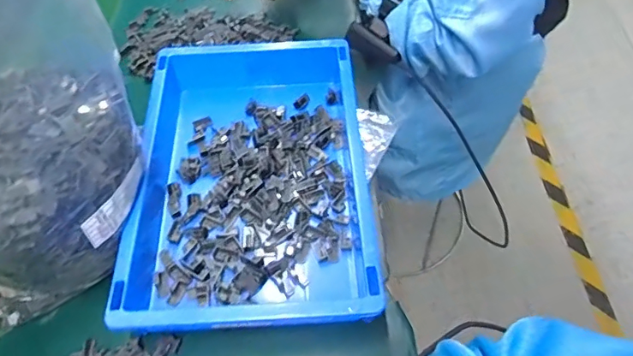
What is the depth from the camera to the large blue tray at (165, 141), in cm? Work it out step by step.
Opposite edges: (244, 44), (244, 327)
Real size across the view ≈ 27.6 cm
Size in pixels = 327 - 44 = 283 px
Focal length ≈ 480 px
Depth = focal length × real size / size in pixels = 480 × 27.6 / 283 = 46.8 cm
